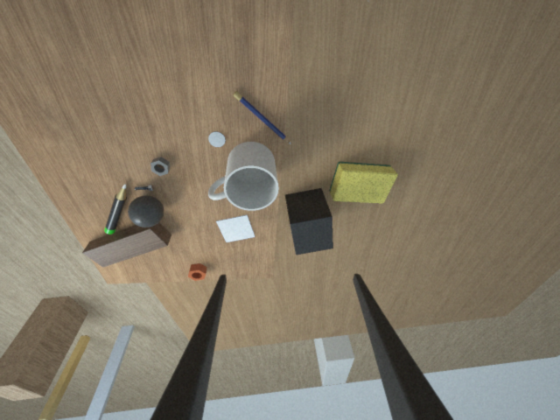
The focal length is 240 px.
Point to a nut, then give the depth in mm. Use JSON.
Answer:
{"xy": [159, 170], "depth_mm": 411}

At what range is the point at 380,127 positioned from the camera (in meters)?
0.40

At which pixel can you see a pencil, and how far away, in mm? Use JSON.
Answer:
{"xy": [260, 115], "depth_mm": 367}

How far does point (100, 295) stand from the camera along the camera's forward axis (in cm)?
182.3

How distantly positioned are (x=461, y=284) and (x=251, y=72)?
0.85 m

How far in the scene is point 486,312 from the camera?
915mm

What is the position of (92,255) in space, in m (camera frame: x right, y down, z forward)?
(-0.376, 0.090, 0.490)

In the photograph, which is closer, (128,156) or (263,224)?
(128,156)

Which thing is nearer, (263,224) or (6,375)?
(263,224)

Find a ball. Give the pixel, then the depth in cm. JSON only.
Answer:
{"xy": [145, 211], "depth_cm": 41.1}

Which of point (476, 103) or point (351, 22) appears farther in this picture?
point (476, 103)

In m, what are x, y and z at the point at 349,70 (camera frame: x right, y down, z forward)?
(0.098, -0.197, 0.345)

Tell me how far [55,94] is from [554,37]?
0.69 m

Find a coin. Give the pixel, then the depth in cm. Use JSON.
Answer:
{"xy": [216, 139], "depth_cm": 39.0}

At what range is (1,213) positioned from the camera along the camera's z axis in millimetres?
1284

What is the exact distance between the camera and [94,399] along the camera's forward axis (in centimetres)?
174.2

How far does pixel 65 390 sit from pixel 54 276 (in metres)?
1.02

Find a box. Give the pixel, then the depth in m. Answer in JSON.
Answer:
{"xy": [310, 221], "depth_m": 0.412}

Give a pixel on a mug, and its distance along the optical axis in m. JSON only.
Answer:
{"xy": [248, 181], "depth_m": 0.444}

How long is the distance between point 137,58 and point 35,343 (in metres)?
2.10

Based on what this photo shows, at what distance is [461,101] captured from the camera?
1.274ft

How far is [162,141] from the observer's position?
0.39 m

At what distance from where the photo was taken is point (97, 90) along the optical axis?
0.33 metres
